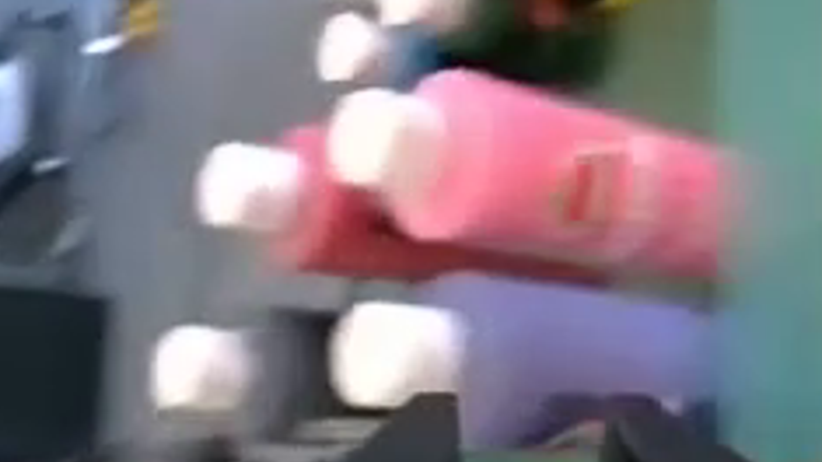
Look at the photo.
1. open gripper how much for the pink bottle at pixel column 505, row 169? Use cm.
4.6 cm wide.
